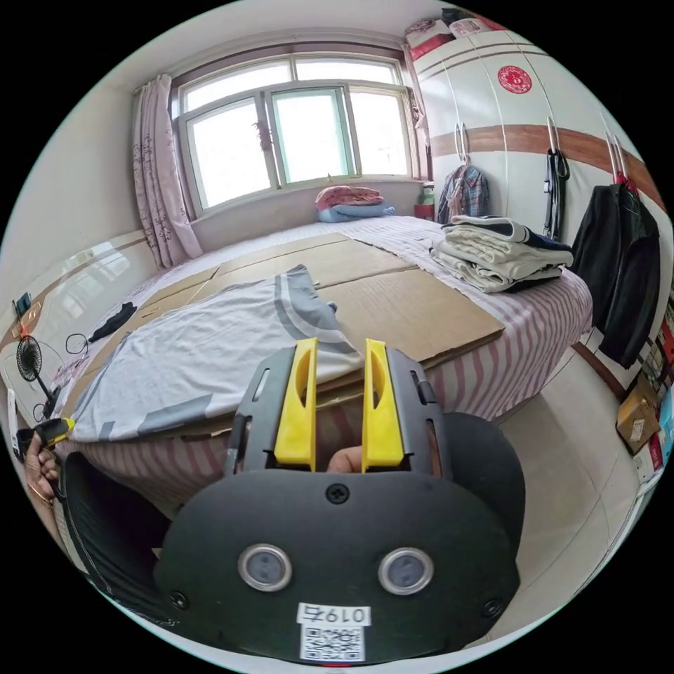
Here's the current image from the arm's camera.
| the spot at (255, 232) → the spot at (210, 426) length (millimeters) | 3425 |
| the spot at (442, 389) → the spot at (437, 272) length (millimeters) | 537 |
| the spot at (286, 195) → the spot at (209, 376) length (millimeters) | 3430 |
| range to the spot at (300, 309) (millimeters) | 486 |
